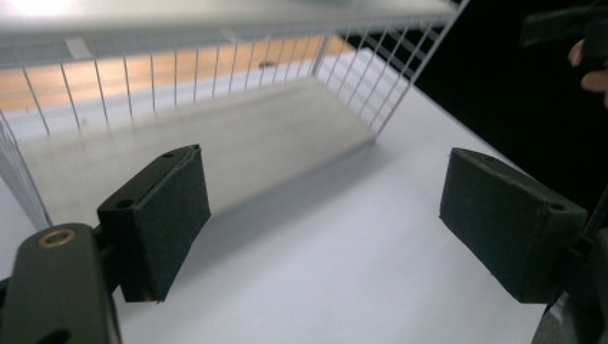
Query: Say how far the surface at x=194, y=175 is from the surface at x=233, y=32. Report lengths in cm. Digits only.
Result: 10.8
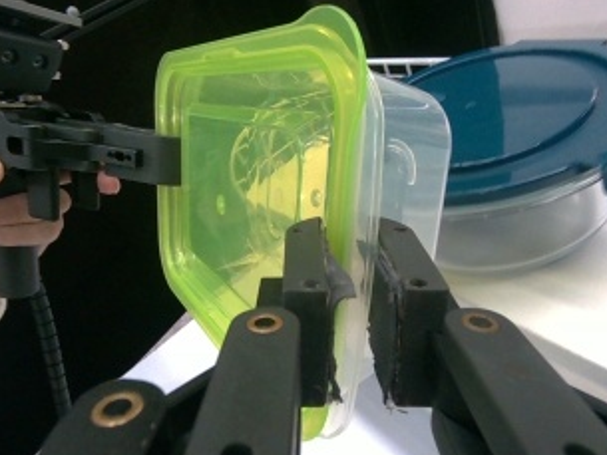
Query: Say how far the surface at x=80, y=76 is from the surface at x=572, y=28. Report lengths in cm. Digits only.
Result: 148.1
